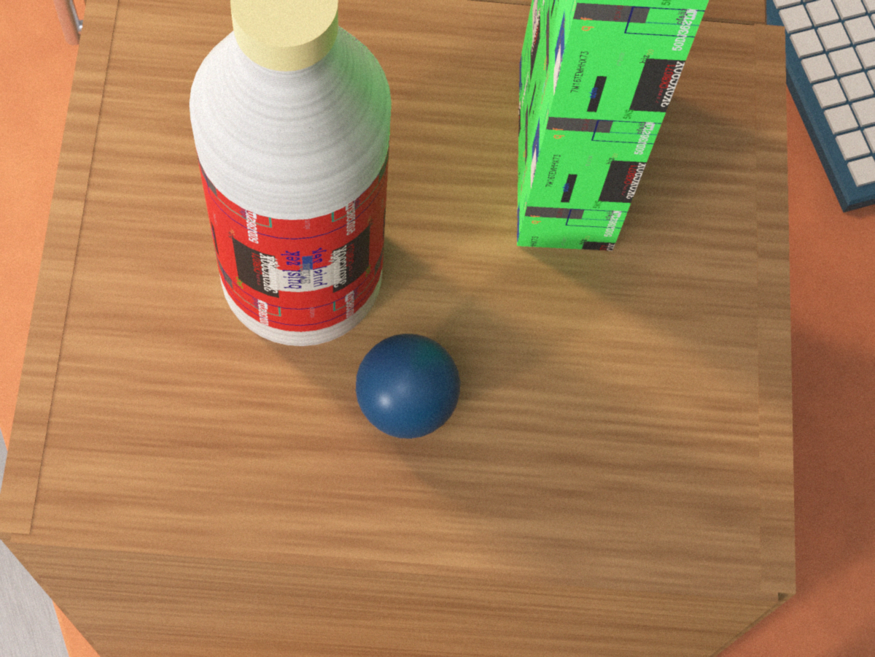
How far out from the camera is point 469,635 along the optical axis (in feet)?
2.208

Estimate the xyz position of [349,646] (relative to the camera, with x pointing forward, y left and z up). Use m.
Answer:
(0.717, 0.040, -0.146)

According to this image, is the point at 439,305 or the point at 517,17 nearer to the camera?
the point at 439,305

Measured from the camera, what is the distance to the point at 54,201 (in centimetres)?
61.6

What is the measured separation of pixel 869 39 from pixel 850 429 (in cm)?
26.0

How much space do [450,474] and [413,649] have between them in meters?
0.159

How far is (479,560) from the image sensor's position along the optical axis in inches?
22.55

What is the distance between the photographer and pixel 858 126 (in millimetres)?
979

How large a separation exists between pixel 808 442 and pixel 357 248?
1.510ft

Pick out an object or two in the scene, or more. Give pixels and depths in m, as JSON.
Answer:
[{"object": "bottle", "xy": [294, 168], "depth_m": 0.472}]

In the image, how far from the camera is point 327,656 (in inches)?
29.37

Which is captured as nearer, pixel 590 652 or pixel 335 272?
pixel 335 272

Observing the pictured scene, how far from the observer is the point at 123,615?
0.683 metres

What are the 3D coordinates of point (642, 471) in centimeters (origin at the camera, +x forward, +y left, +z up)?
(58.9, -7.7, -5.4)

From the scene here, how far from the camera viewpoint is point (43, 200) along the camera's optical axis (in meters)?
0.945

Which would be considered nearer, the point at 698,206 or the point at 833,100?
the point at 698,206

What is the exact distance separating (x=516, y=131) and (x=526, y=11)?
58 mm

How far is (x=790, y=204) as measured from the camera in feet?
3.188
